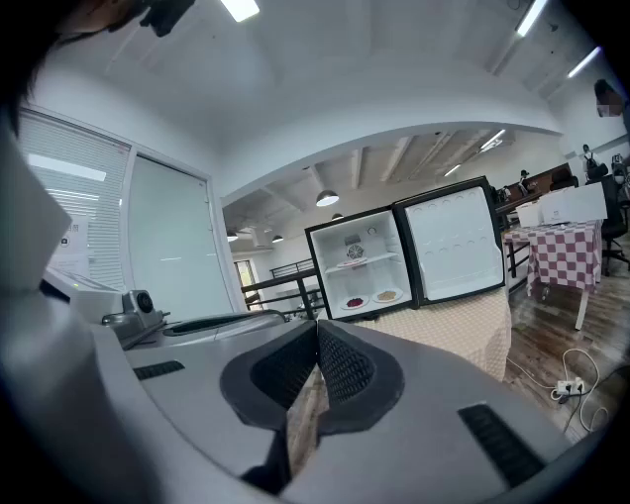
Operator: Which one is farther, camera-wise: the spot at pixel [428, 149] or the spot at pixel [331, 269]? Reply in plain English.
Robot: The spot at pixel [428, 149], it's more distant.
Operator: delta depth the spot at pixel [390, 188] vs the spot at pixel [202, 252]? Reply in plain English.
Robot: Approximately 3.34 meters.
Operator: Which one is closer up, the spot at pixel [294, 380] or the spot at pixel [234, 143]? Reply in plain English.
Robot: Going with the spot at pixel [294, 380].
Operator: Estimate depth: the spot at pixel [447, 236]. Reply in plain English.
Robot: It's about 0.47 meters away.
